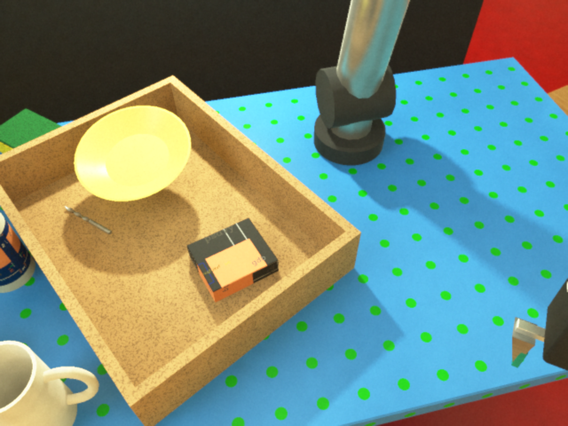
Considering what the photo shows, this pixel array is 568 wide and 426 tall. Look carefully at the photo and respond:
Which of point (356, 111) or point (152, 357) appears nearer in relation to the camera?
point (152, 357)

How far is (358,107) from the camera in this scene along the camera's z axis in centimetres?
66.2

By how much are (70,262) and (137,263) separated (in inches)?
3.36

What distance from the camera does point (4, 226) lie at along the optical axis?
1.817 feet

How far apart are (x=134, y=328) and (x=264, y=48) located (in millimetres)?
620

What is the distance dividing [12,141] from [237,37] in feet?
1.443

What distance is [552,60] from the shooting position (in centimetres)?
210.0

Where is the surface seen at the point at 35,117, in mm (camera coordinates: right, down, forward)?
(-382, -146, 749)

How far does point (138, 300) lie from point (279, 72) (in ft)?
1.974

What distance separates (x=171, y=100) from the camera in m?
0.766

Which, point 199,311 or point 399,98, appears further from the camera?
point 399,98

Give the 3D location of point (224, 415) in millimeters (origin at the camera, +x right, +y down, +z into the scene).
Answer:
(-61, 210, 506)

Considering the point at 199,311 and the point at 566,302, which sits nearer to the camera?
the point at 566,302

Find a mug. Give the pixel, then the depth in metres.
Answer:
(41,390), 0.435 metres

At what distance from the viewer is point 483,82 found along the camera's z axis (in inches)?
33.94

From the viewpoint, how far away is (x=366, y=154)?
717mm

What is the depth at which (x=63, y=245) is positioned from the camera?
0.640m

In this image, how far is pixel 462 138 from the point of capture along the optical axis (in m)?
0.771
